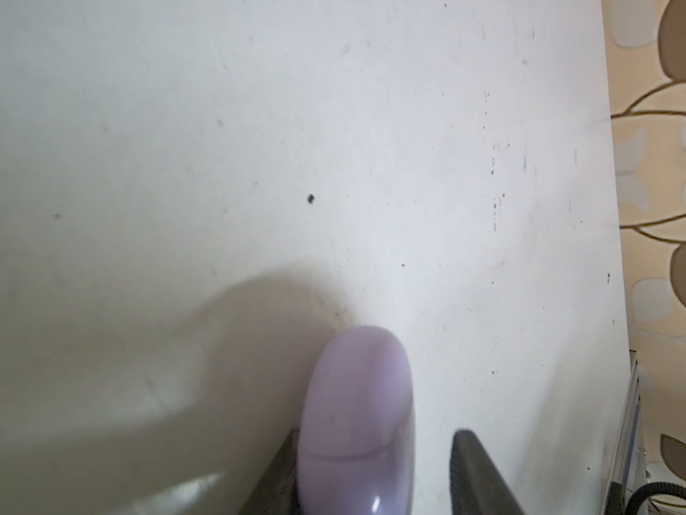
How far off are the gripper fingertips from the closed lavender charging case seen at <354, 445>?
Approx. 2.4 cm
